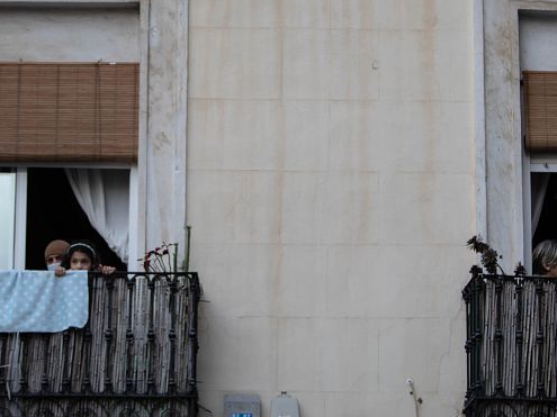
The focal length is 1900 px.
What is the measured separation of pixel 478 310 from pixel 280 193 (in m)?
1.68

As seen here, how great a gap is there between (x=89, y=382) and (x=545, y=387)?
3.07 m

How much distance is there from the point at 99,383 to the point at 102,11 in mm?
2906

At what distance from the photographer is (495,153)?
13.7 m

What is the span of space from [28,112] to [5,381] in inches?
83.3

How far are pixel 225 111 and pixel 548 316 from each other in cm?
275

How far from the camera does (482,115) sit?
13.6 m

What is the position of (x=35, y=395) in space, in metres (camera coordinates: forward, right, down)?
(12.78, -1.63, 1.25)

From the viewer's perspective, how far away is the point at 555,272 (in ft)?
43.8

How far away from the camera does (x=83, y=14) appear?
46.1 ft

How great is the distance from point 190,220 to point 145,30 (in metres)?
1.45

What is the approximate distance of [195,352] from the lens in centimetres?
1291

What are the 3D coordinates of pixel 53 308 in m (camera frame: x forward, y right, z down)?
(12.89, -1.52, 0.68)

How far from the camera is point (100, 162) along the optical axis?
45.6ft

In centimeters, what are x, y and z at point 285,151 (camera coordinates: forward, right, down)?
(1364, 5, -41)

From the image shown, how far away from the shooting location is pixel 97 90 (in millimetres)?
13870

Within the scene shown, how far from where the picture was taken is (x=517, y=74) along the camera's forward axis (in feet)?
45.5

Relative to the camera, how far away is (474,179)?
13.6m
